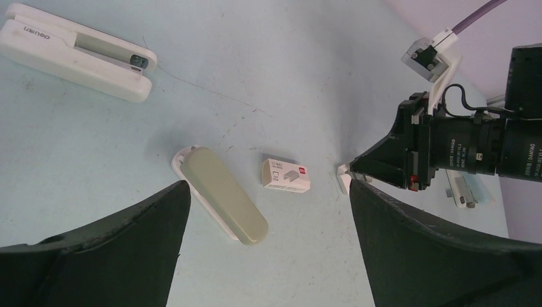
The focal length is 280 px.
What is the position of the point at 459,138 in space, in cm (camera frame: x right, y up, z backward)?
(18.6, 1.6, -27.1)

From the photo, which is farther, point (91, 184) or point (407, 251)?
point (91, 184)

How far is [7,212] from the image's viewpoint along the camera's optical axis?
0.191 meters

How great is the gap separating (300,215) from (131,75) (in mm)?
231

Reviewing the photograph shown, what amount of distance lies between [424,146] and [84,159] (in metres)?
0.317

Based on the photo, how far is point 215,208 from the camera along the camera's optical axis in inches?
9.70

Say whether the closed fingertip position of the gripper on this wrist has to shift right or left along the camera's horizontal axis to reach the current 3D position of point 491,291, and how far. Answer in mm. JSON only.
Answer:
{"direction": "right", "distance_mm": 47}

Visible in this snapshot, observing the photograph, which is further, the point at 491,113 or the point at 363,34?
the point at 363,34

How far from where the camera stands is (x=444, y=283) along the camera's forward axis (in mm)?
68

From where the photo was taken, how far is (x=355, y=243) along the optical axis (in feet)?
1.223

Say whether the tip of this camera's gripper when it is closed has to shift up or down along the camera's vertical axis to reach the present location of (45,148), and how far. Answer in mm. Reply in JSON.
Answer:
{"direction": "up", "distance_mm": 23}

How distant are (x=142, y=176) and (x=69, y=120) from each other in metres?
0.072

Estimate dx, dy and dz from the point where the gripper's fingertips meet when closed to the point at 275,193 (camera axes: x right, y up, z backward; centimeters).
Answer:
(0.5, -2.8, -17.0)

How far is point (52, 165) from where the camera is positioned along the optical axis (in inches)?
8.30

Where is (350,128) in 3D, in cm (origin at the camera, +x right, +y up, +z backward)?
(12.1, 3.9, -42.4)

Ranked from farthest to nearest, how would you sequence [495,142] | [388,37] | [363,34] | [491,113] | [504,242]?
[388,37] → [363,34] → [491,113] → [495,142] → [504,242]

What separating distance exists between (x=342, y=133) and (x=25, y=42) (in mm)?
359

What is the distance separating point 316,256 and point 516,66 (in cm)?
27.1

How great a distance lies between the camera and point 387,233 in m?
0.102

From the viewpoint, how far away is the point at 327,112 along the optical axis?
1.325 ft

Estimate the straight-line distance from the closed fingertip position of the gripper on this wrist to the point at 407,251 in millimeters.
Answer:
78

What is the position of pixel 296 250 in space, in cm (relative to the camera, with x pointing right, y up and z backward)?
(2.8, -11.1, -31.7)

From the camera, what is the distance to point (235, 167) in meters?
0.299

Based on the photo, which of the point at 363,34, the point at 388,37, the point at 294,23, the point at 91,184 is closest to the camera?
the point at 91,184

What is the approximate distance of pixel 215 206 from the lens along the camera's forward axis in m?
0.245

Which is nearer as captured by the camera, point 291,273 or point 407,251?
point 407,251

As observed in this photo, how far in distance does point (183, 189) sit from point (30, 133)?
161mm
